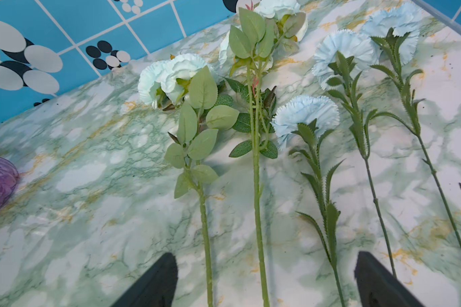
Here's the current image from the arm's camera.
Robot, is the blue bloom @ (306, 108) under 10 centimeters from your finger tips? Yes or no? No.
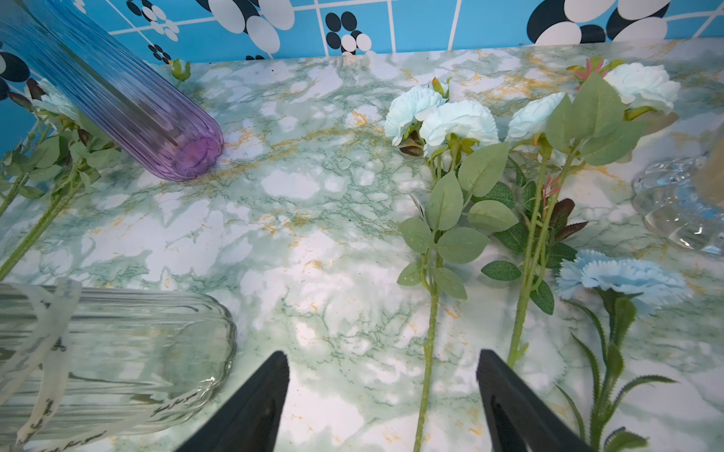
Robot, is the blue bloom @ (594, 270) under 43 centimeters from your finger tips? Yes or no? Yes.
